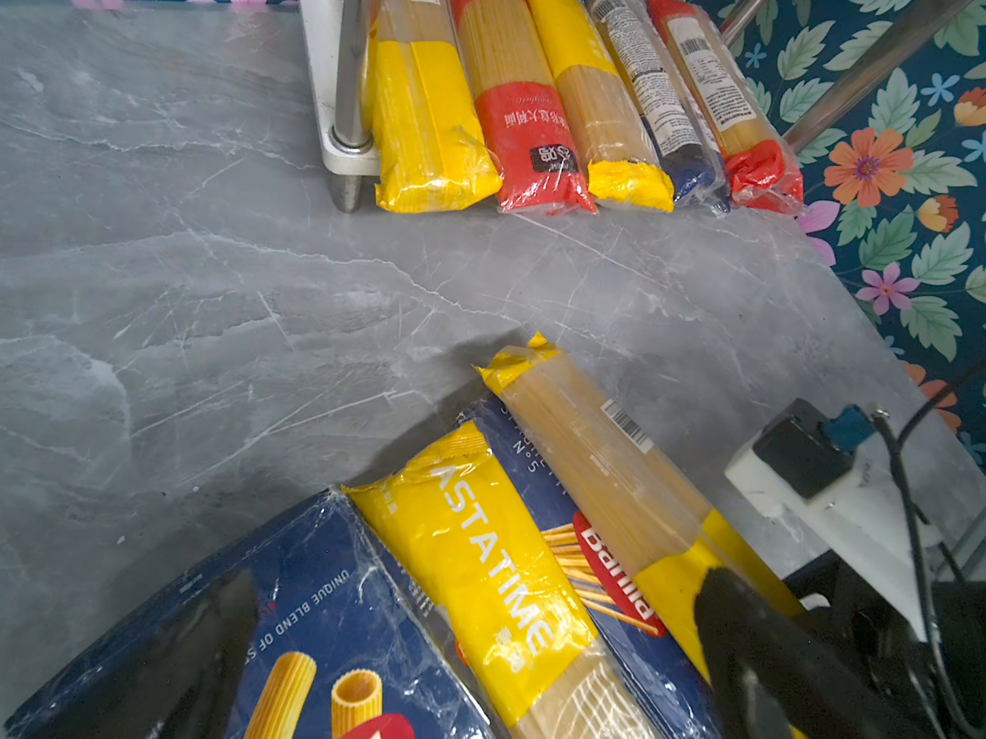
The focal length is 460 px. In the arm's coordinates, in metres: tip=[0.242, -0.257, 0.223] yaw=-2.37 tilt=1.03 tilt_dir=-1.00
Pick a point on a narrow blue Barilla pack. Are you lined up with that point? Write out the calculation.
Narrow blue Barilla pack: pixel (566, 559)
Going straight down, the gripper lands at: (388, 606)
Gap right in the image: about 0.113 m
Gap up in the image: about 0.024 m
Image right, in the arm's axes = (cos(yaw), sin(yaw)) = (cos(-2.37), sin(-2.37)) = (-0.717, -0.697)
Image up, in the arm's axes = (-sin(yaw), cos(yaw)) = (0.697, -0.717)
Move = gap right * image right + gap up * image up = 0.113 * (-0.717, -0.697) + 0.024 * (0.697, -0.717) = (-0.064, -0.096) m
Goal = tip + move = (0.242, -0.257) + (-0.064, -0.096) = (0.178, -0.353) m
Distance to move = sqrt((-0.064)^2 + (-0.096)^2) = 0.115 m
Lined up (within 0.02 m)? 0.115 >= 0.02, so no
